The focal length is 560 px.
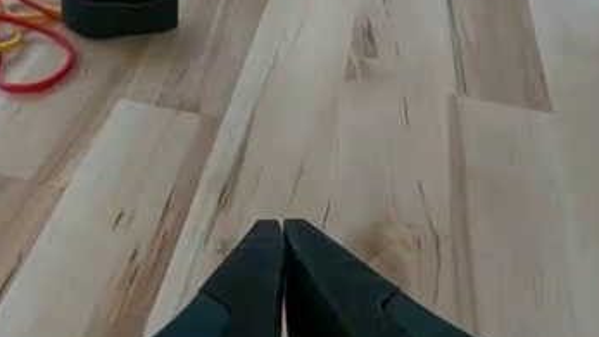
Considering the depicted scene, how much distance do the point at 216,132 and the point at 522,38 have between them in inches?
6.41

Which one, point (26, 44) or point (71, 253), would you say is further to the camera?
point (26, 44)

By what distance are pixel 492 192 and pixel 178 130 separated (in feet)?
0.390

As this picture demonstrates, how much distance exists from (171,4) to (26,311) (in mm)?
148

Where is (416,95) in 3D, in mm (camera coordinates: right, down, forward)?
(49, -31, 244)

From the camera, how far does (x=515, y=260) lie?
0.635 ft

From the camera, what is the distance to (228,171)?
0.203 metres

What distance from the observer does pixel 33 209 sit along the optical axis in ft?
0.593

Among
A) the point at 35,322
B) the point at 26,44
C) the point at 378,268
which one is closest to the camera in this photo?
the point at 35,322

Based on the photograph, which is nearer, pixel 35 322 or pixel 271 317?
pixel 271 317

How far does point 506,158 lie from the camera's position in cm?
22.5

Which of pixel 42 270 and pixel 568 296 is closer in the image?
pixel 42 270

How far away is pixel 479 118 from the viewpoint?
239 millimetres

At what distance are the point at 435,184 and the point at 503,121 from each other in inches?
2.00

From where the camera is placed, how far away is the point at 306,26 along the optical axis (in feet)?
0.887

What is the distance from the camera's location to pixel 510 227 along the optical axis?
20.3 centimetres

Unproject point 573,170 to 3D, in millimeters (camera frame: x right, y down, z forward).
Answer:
(103, 0, 226)

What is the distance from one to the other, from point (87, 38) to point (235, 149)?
0.313 ft

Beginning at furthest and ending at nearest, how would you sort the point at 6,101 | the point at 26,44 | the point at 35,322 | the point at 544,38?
the point at 544,38 → the point at 26,44 → the point at 6,101 → the point at 35,322

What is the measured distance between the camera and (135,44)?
246 mm

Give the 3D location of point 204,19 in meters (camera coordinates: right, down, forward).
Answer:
(-0.046, -0.072, 0.264)

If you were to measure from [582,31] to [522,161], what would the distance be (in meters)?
0.110

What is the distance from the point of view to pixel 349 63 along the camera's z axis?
0.837 feet
